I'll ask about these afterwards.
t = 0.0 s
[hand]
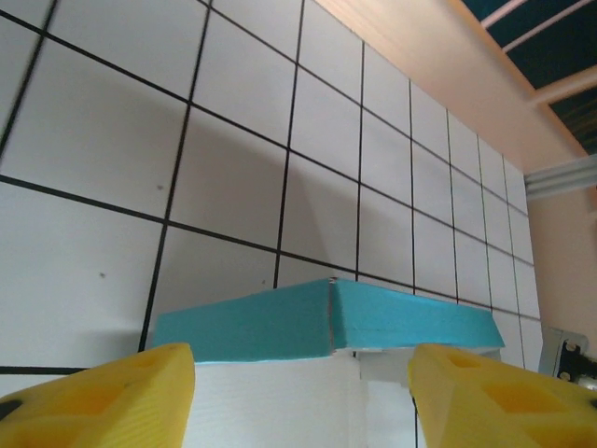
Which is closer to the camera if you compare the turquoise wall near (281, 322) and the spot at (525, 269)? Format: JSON {"estimate": "turquoise wall near (281, 322)"}
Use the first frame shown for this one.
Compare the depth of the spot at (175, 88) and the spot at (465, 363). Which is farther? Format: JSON {"estimate": "spot at (175, 88)"}
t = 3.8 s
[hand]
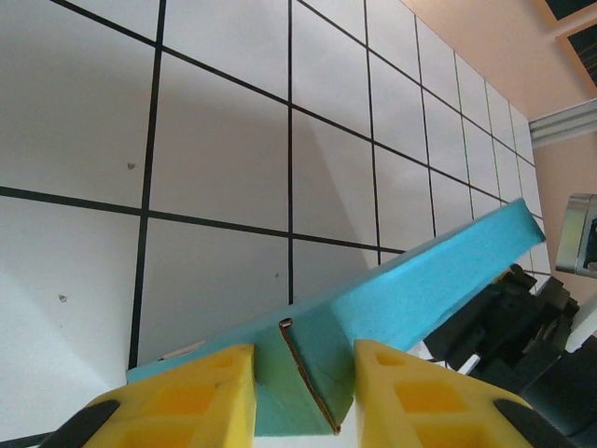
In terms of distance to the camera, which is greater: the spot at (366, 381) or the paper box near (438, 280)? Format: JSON {"estimate": "paper box near (438, 280)"}
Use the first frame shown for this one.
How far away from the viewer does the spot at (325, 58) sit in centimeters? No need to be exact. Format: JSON {"estimate_cm": 41}
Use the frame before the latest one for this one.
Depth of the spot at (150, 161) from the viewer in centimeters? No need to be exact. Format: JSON {"estimate_cm": 26}
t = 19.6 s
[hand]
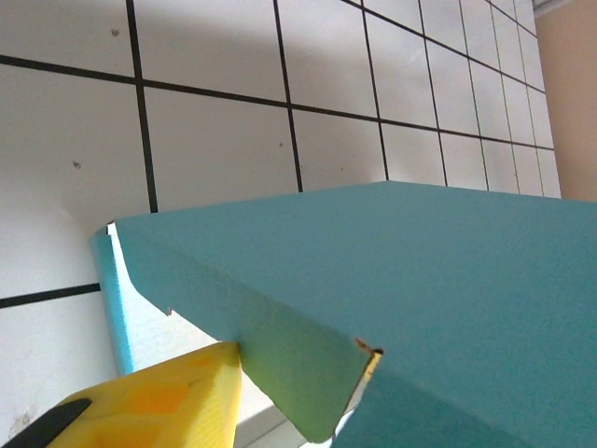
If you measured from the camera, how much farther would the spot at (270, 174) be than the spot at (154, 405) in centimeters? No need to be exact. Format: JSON {"estimate_cm": 17}
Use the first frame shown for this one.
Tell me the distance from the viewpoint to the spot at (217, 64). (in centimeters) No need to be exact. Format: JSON {"estimate_cm": 32}
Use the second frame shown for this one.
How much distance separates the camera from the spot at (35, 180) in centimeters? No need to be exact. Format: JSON {"estimate_cm": 16}
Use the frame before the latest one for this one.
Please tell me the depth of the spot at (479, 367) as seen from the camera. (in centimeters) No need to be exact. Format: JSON {"estimate_cm": 21}
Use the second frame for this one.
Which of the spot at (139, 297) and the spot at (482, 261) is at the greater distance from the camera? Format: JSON {"estimate": "spot at (139, 297)"}
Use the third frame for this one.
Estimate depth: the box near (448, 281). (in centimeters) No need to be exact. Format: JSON {"estimate_cm": 8}
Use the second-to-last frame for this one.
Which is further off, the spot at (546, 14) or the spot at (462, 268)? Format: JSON {"estimate": "spot at (546, 14)"}
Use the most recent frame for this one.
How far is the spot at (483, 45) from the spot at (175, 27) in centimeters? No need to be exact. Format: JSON {"estimate_cm": 44}
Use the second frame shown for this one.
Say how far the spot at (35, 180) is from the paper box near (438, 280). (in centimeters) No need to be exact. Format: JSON {"estimate_cm": 17}
